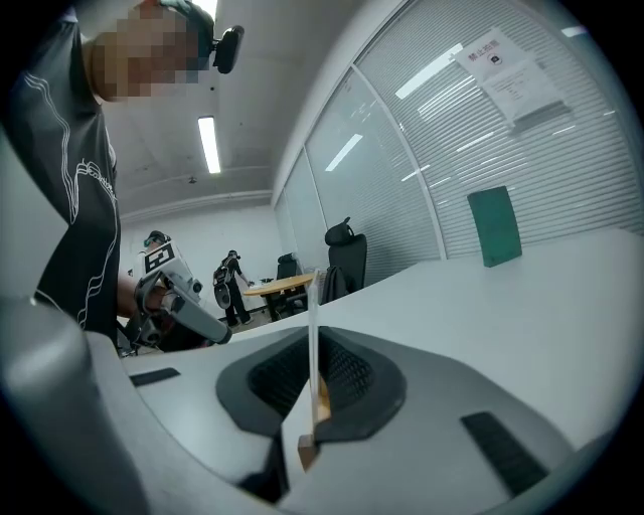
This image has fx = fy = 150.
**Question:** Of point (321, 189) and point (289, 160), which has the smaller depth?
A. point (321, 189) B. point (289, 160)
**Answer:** A. point (321, 189)

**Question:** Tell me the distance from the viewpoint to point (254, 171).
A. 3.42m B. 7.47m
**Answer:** A. 3.42m

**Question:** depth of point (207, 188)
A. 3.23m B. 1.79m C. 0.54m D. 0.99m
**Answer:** A. 3.23m

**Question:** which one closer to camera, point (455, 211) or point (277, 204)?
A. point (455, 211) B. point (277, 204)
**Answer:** A. point (455, 211)

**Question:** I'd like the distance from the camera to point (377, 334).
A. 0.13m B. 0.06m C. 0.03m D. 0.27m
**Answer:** D. 0.27m

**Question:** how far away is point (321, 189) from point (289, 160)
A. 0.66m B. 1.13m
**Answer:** B. 1.13m

